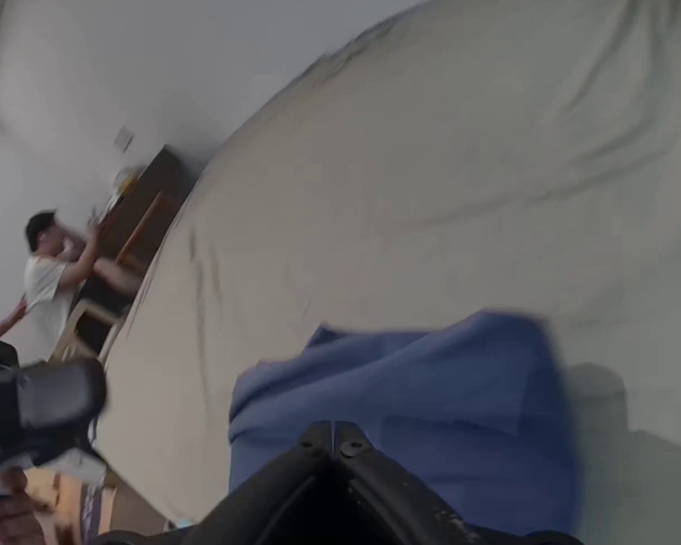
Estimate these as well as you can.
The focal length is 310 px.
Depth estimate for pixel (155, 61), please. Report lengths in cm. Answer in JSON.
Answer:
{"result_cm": 112.5}
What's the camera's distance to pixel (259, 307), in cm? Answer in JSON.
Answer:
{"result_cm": 36.6}
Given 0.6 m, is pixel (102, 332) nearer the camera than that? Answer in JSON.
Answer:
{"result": false}
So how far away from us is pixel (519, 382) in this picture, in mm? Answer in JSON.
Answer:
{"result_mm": 144}
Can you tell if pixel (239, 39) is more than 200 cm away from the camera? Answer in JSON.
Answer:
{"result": false}
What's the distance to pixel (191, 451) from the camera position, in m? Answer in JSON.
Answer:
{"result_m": 0.306}
